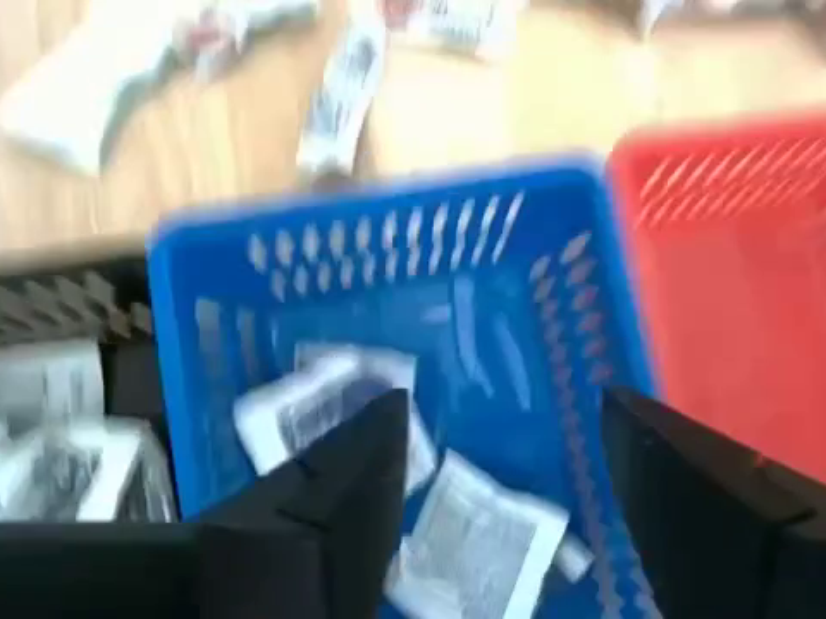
Measured at the fingertips, my distance to the blue bin at (396, 310) is 8.3 centimeters.
